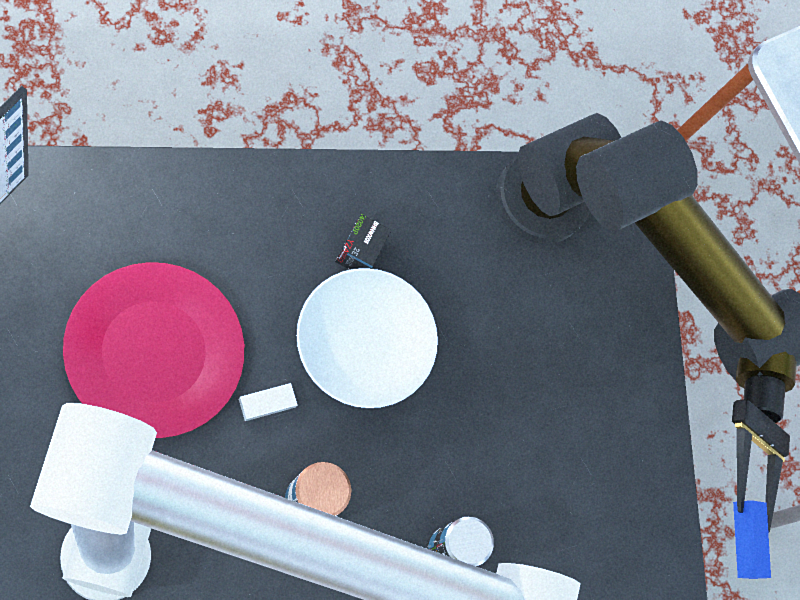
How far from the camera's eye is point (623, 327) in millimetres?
2439

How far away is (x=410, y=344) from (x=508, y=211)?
0.246 meters

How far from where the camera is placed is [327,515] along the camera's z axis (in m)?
1.605

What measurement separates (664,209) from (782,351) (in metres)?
0.342

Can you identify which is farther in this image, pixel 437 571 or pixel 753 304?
pixel 753 304

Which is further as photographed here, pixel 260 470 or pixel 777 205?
pixel 777 205

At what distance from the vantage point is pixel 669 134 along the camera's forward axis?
2.128 m

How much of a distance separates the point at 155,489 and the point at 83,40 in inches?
67.93

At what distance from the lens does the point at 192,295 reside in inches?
90.78

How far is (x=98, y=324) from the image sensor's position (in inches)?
89.45

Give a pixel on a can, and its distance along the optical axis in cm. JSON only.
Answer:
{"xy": [321, 488], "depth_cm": 217.7}

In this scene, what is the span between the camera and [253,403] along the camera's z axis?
2279 mm

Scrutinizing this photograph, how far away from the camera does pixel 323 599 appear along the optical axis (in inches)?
88.65

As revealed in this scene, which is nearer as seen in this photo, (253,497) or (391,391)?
(253,497)

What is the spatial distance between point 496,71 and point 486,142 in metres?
0.149

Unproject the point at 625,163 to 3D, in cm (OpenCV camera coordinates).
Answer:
(28.5, -17.2, 209.9)

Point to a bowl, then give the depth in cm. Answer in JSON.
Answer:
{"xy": [367, 338], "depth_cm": 235.0}

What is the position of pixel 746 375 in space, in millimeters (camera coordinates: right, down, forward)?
(492, 107, 2363)

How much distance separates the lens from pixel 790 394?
3.179m
